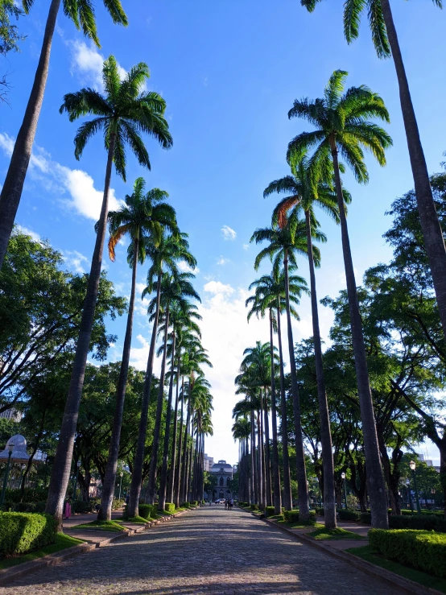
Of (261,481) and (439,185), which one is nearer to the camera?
(439,185)

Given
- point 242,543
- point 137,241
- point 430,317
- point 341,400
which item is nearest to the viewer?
point 242,543

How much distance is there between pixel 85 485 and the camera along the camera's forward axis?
38094mm

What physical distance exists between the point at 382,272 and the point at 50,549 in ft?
60.0

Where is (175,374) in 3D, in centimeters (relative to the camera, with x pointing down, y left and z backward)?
(851, 519, -4591)

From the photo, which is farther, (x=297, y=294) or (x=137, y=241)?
(x=297, y=294)

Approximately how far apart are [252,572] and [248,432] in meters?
71.7

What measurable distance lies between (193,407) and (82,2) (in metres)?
55.6

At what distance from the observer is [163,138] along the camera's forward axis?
18.5m

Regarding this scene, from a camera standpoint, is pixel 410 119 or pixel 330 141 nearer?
pixel 410 119

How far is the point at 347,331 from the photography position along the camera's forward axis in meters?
26.3

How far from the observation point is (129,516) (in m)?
22.5

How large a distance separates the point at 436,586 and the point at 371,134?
16.0 meters

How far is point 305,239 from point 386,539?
19730 millimetres

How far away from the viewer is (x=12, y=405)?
2288 cm

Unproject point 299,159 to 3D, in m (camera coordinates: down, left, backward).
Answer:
(-6.60, -3.64, -19.97)

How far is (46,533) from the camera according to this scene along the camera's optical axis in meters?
10.6

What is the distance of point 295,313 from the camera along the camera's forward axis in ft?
108

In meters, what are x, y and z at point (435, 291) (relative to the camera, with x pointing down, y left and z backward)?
(-0.14, -4.65, -9.10)

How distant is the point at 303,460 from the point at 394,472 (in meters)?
10.4

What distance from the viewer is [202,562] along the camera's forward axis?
10141mm

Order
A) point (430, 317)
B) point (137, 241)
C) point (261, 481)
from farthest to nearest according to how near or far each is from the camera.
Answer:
point (261, 481), point (137, 241), point (430, 317)

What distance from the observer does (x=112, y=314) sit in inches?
890
